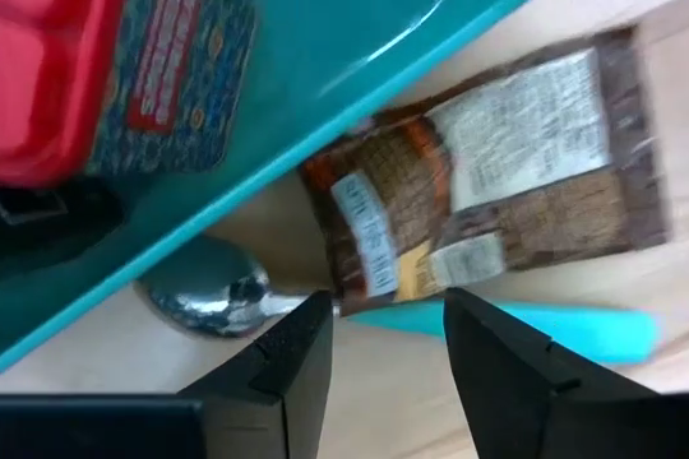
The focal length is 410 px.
1. Which way to the brown food packet at [490, 166] from the tool tip, left or right?
(A) right
(B) left
A
2. Give the sideways, vertical and forward/back distances from the fingertips to the teal-handled spoon at [592, 333].
(A) right 2.9 inches, then up 1.1 inches, then forward 1.1 inches
(B) right 2.9 inches, then down 1.1 inches, then forward 1.1 inches
(C) left 2.9 inches, then down 1.1 inches, then forward 1.1 inches
(D) left 2.9 inches, then up 1.1 inches, then forward 1.1 inches
B
3. sideways offset the red packet at [18, 77] vs gripper
(A) right 2.3 inches
(B) left 2.3 inches
B
4. how far up or down should you move the gripper, in its own frame, to line up on the brown food packet at [490, 166]?
(A) down 1.2 inches
(B) up 1.2 inches
B
5. How far ahead of the fingertips, in the direction they point, is the brown food packet at [490, 166]?
(A) 0.8 inches
(B) 3.1 inches
(C) 1.5 inches
(D) 0.4 inches
C
6. As seen by the hand camera, should the hand move up or down to line up on the red packet at [18, 77]?
(A) down
(B) up
B
7. What's the z-distance of the red packet at [18, 77] from the camera?
(A) 0.7 inches
(B) 4.2 inches
(C) 2.4 inches
(D) 1.3 inches
C
